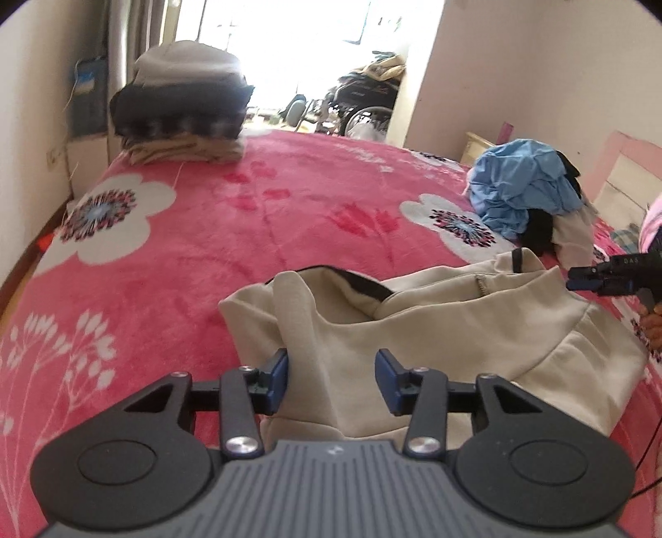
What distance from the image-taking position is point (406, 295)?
0.830 ft

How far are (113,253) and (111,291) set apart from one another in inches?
2.49

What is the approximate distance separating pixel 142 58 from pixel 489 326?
2.232 feet

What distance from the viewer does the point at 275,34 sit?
2.350 metres

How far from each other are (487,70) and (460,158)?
0.660 m

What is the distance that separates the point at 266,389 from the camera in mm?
99

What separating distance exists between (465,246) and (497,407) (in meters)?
0.416

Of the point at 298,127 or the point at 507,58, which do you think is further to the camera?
the point at 298,127

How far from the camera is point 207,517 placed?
3.8cm

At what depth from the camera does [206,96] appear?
1.416ft

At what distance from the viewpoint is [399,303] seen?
247 mm

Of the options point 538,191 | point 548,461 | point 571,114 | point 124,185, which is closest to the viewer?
point 548,461

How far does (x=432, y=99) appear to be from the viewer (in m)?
1.575

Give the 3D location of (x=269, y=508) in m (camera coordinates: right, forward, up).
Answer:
(-0.011, 0.042, -0.039)

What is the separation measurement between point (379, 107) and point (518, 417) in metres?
2.253

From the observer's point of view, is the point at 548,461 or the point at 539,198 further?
the point at 539,198

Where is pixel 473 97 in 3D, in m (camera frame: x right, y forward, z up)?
(0.892, 1.557, 1.177)

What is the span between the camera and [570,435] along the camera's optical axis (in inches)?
1.99

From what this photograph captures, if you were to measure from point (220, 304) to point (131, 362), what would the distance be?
8.4 cm

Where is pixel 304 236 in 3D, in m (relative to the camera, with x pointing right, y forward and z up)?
(-0.034, 0.363, 0.055)

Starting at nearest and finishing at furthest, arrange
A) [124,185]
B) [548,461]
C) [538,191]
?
[548,461], [124,185], [538,191]

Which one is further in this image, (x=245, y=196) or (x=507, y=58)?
(x=507, y=58)

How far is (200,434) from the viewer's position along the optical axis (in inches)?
6.30
